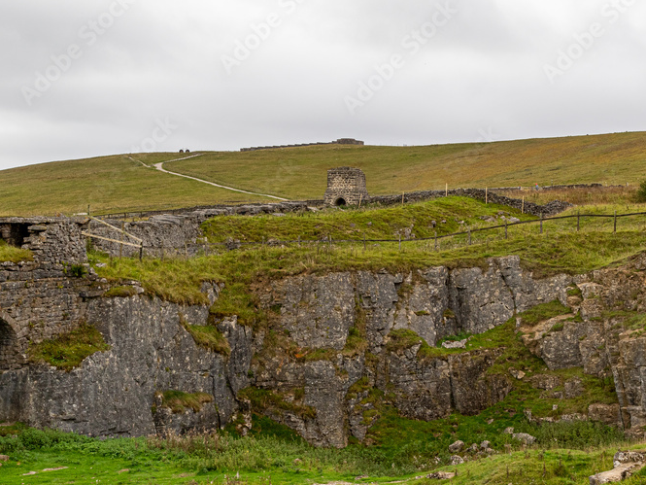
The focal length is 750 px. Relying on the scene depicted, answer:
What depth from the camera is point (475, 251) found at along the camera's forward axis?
30.1 meters

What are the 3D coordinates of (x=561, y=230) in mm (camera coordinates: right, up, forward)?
(10268, 504, 32150)

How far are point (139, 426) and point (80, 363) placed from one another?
2687 millimetres

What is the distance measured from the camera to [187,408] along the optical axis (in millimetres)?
23363

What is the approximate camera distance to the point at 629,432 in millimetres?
22593

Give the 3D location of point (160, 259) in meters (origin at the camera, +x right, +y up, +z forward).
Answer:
(-5.82, -0.59, 27.00)

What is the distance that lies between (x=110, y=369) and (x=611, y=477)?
45.0 feet

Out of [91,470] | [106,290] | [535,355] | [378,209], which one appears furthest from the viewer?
[378,209]

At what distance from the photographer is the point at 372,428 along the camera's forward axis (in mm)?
25566

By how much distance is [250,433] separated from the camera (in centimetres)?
2495

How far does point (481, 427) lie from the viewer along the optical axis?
82.9 feet

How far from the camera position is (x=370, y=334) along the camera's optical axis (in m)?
27.2

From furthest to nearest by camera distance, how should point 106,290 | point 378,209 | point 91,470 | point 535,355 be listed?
1. point 378,209
2. point 535,355
3. point 106,290
4. point 91,470

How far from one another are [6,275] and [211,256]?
9518mm

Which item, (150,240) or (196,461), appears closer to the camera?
(196,461)

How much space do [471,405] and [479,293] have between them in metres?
4.54

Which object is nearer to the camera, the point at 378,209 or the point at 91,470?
the point at 91,470

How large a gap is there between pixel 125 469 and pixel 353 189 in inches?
1340

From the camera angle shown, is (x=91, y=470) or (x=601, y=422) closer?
(x=91, y=470)

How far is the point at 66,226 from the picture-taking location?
74.5ft

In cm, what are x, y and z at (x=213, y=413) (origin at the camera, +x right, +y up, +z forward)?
(-355, -553, 2454)

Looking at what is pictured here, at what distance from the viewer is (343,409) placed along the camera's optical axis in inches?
1010

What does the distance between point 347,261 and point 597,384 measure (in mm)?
9693
